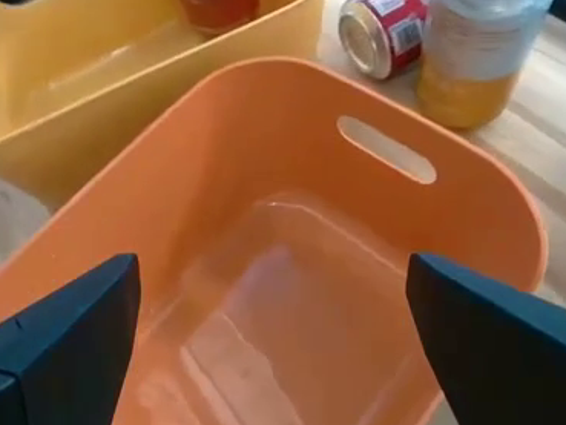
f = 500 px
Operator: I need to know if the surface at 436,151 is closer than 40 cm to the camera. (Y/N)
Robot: Y
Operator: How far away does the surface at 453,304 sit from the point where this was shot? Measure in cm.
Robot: about 9.2 cm
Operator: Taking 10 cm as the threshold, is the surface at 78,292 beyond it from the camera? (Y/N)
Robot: N
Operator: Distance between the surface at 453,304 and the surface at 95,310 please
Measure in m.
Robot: about 0.061 m
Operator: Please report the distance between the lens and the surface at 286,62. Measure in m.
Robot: about 0.266 m
